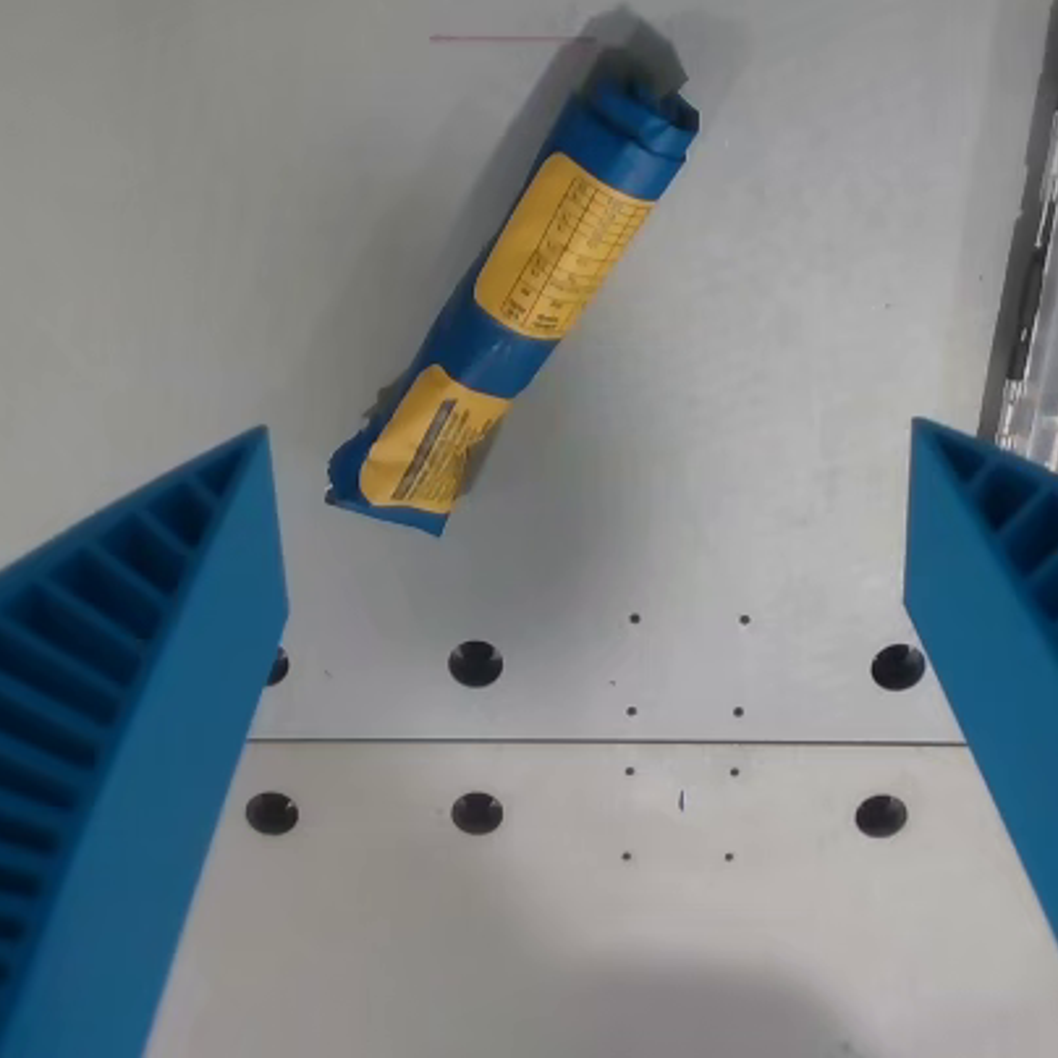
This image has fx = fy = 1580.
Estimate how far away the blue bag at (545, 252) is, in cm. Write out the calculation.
Real size ≈ 15.2 cm
Edge pixels: (372, 515), (662, 76)
Apparent size = √((662 − 372)² + (515 − 76)²) = 526 px
Depth = focal length × real size ÷ apparent size = 1580 × 15.2 ÷ 526 = 45.7 cm
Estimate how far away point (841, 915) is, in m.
0.576
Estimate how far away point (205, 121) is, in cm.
44.5
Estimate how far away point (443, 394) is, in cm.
44.7
